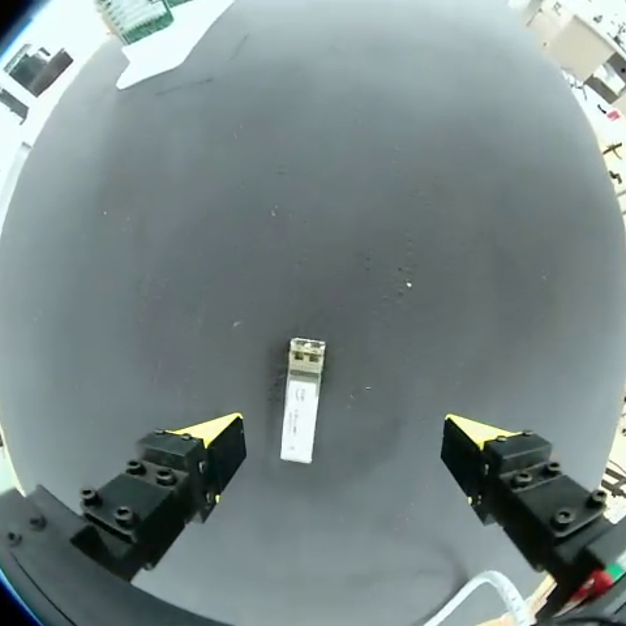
In this image, the depth of the optical module is roughly 11.4cm.
The real-world width of the optical module is close to 1.5cm.
